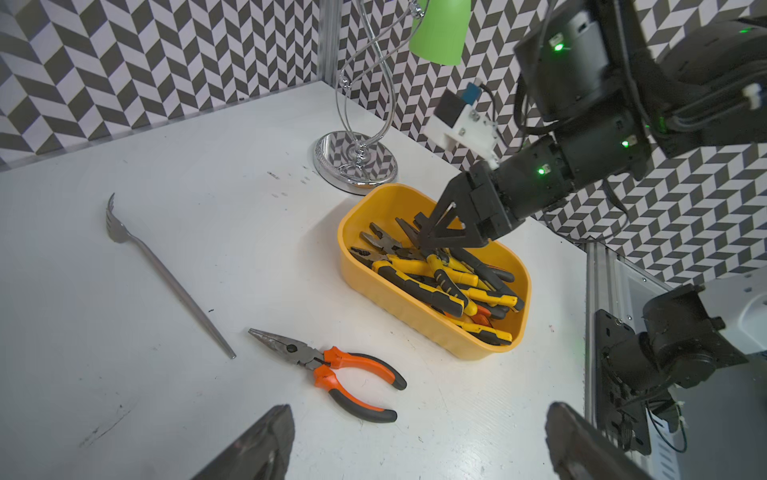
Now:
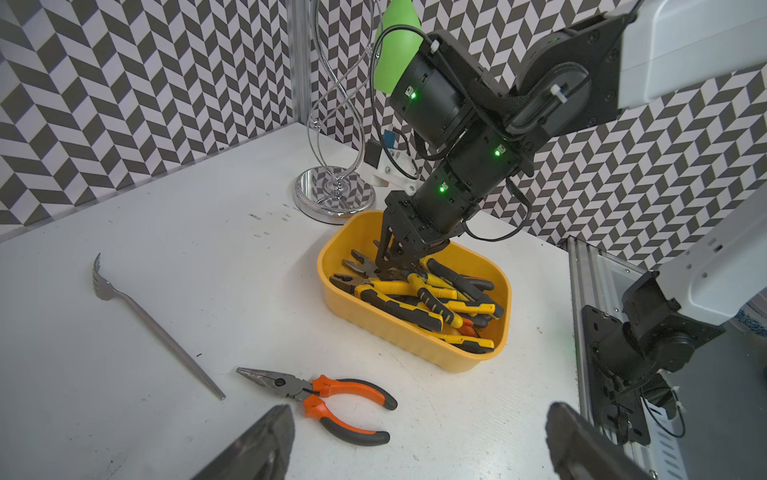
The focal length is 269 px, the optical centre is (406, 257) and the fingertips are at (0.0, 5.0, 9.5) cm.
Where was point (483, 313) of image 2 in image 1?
[503, 304]
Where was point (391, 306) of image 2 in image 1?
[410, 286]
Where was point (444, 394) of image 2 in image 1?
[453, 380]
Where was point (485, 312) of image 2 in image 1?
[505, 304]
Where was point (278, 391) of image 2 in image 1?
[289, 357]
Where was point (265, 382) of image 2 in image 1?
[277, 347]
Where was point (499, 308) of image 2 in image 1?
[521, 302]
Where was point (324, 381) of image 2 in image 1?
[335, 353]
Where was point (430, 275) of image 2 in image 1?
[451, 259]
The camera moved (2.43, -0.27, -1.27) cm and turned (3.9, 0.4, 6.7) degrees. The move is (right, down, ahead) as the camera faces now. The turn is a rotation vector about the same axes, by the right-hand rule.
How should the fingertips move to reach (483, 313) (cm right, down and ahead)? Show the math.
Same point in image 1: (503, 304)
Lens distortion: small
Without the rotation = (503, 304) rotated by (-3.9, -0.4, -6.7) degrees = (508, 311)
Parallax in x = 508 - 483 = 25 px
Pixels from centre = 508 - 406 = 102 px
Depth = (focal length * move right - pixels from centre * move ahead) / parallax = (269 * 2.43 - 102 * (-1.27)) / 25 = (653.67 - (-129.54)) / 25 = 783.21 / 25 = 31.3 cm
Right of the camera: about 8.9 cm
Down from the camera: about 6.0 cm
From the fingertips = (right, down, depth) - fingertips = (8.9, 6.0, 31.3) - (0.0, 5.0, 9.5) = (8.9, 1.0, 21.8) cm
Between the fingers? no
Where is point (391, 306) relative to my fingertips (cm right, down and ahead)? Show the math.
Same point in image 1: (410, 286)
Lens distortion: small
Without the rotation = (410, 286) rotated by (-3.9, -0.4, -6.7) degrees = (413, 304)
Parallax in x = 413 - 391 = 22 px
Pixels from centre = 413 - 406 = 7 px
Depth = (focal length * move right - pixels from centre * move ahead) / parallax = (269 * 2.43 - 7 * (-1.27)) / 22 = (653.67 - (-8.89)) / 22 = 662.56 / 22 = 30.1 cm
Right of the camera: about -1.7 cm
Down from the camera: about 5.1 cm
From the fingertips = (right, down, depth) - fingertips = (-1.7, 5.1, 30.1) - (0.0, 5.0, 9.5) = (-1.7, 0.1, 20.6) cm
Between the fingers? no
